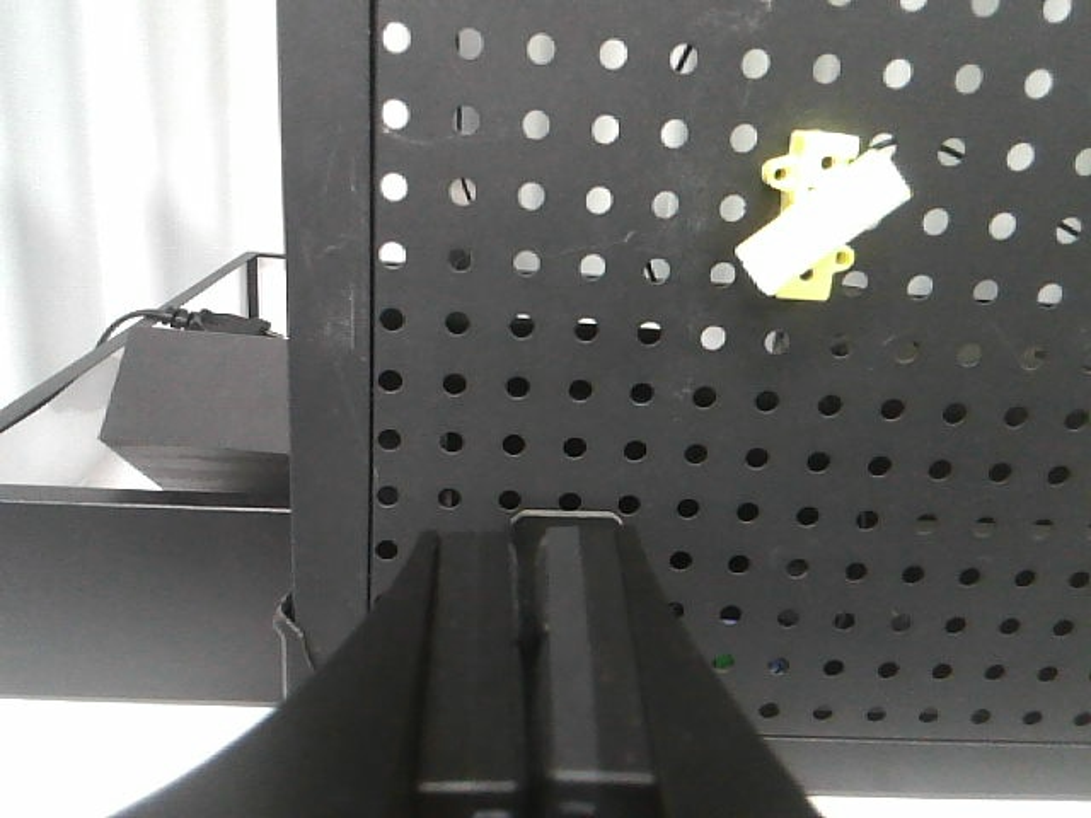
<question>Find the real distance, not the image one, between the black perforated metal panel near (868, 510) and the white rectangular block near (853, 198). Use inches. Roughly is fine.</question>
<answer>3</answer>
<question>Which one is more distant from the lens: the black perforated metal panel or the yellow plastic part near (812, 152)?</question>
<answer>black perforated metal panel</answer>
